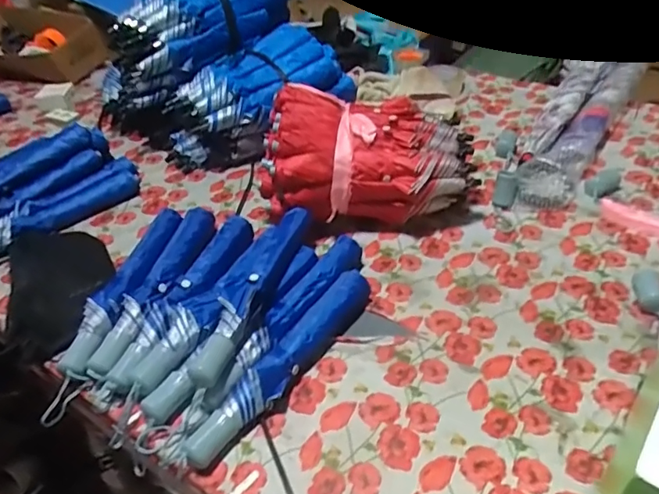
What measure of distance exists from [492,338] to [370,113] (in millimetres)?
413

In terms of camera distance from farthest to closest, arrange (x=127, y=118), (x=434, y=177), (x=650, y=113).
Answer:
(x=127, y=118) → (x=650, y=113) → (x=434, y=177)

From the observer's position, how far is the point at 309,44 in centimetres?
108.2

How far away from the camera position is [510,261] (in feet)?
2.721

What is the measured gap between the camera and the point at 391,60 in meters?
1.307

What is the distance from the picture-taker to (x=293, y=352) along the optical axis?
0.669 metres

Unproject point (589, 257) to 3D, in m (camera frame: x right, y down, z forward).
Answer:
(0.420, 0.017, 0.823)

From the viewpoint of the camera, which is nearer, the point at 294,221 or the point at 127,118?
the point at 294,221

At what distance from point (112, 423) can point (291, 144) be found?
469 millimetres

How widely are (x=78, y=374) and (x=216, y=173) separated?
1.720 feet

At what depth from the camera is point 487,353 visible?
0.693 meters

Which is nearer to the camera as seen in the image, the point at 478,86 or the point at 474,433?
the point at 474,433

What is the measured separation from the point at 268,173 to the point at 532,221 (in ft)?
1.531

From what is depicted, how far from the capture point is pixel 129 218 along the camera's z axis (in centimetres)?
98.0

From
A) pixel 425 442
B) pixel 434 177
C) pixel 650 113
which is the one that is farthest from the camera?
pixel 650 113

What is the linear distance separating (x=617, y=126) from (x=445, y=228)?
0.483 metres

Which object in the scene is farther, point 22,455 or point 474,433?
point 22,455

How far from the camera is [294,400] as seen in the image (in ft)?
2.137

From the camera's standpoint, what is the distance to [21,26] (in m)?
1.776

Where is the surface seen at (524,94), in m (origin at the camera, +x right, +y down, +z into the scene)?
(0.474, -0.372, 1.243)

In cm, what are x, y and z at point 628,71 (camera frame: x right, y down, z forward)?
(69.4, -40.6, 118.2)

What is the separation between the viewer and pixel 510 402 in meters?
0.639

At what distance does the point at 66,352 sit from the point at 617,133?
1085 millimetres
